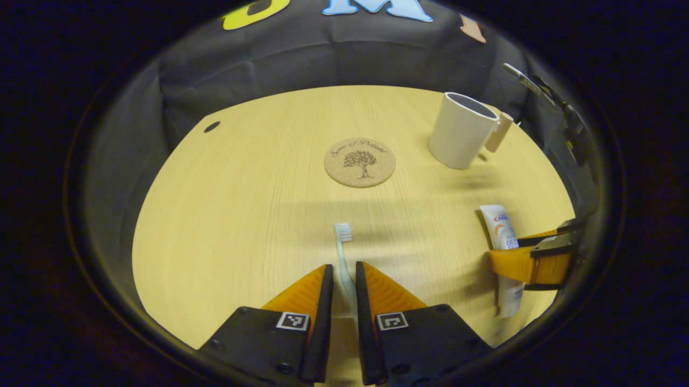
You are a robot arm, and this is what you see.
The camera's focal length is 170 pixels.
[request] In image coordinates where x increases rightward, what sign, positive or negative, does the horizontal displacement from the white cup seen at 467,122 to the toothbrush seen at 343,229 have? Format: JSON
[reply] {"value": "negative"}
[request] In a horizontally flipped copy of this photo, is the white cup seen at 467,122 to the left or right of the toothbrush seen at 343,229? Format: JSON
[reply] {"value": "left"}
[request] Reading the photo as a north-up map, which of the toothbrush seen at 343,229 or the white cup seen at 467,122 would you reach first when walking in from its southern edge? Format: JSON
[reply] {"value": "the toothbrush"}
